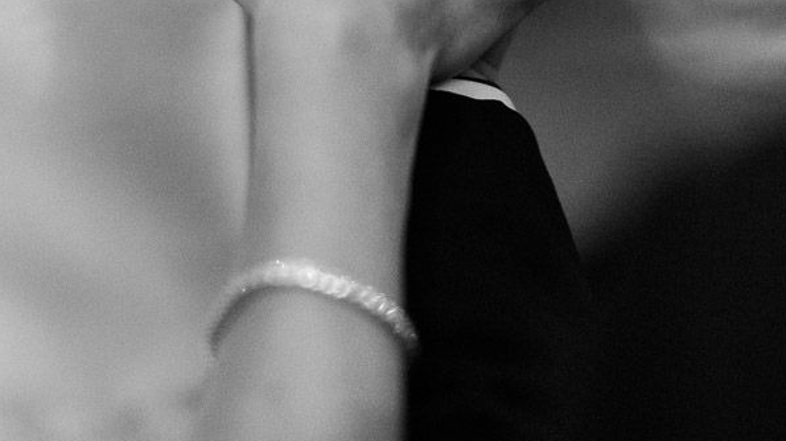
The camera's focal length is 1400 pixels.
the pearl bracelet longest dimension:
2.3 inches
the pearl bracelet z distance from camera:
17.8 inches
